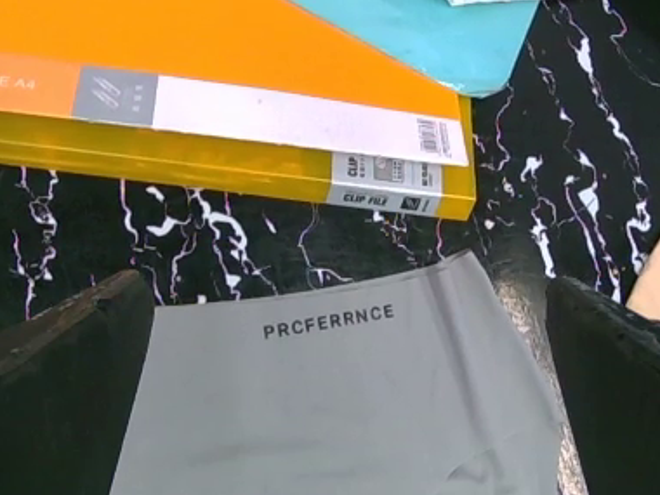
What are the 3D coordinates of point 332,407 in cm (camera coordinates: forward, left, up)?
(39.8, -0.2, -9.2)

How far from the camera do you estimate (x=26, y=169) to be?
0.382 meters

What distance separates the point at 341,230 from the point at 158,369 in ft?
0.433

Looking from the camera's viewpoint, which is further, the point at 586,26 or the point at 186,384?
the point at 586,26

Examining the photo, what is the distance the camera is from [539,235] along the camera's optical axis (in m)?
0.446

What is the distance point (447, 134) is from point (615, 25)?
18.8 cm

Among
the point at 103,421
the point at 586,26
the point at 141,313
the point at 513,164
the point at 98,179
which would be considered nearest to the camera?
the point at 103,421

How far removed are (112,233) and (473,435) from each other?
9.58 inches

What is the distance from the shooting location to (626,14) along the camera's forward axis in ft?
1.622

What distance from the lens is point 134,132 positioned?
380mm

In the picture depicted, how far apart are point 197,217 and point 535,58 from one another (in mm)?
263

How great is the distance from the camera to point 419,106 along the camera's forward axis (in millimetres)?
420

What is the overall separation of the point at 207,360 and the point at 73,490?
27.7 centimetres

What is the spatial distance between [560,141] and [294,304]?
21.9cm

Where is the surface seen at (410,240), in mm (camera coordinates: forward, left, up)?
(426, -51, 5)

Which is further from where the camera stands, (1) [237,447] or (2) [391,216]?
(2) [391,216]

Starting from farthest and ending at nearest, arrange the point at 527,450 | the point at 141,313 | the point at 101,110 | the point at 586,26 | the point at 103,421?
1. the point at 586,26
2. the point at 527,450
3. the point at 101,110
4. the point at 141,313
5. the point at 103,421

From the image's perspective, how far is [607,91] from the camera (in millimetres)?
478

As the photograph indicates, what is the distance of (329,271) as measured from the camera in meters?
0.411

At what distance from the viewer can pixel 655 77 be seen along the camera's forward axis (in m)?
0.491

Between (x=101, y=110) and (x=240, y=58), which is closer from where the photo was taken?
(x=101, y=110)

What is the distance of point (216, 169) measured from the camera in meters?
0.388

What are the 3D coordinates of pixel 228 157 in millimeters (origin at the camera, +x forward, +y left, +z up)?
(390, 58, 52)
